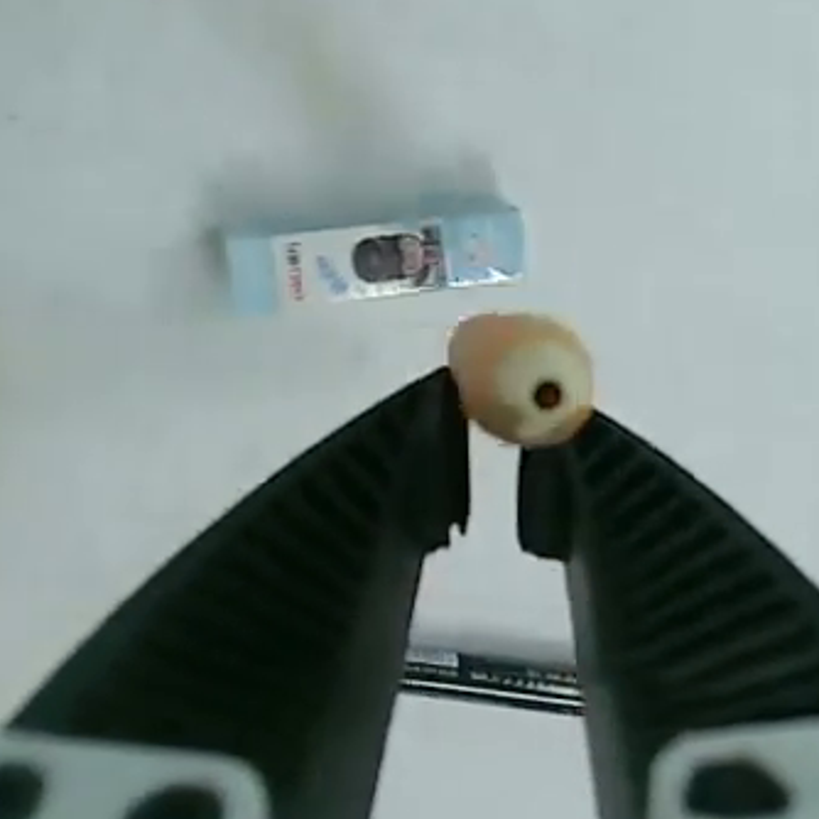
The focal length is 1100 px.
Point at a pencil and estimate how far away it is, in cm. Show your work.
Position in the image: (521, 373)
Endpoints: (454, 380), (592, 380)
Size in pixels = 592 − 454 = 138 px
True size ≈ 1.6 cm
Depth = focal length × true size / size in pixels = 1100 × 1.6 / 138 = 12.8 cm
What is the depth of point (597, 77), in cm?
24.9
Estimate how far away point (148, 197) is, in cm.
23.8
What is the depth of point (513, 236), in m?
0.253
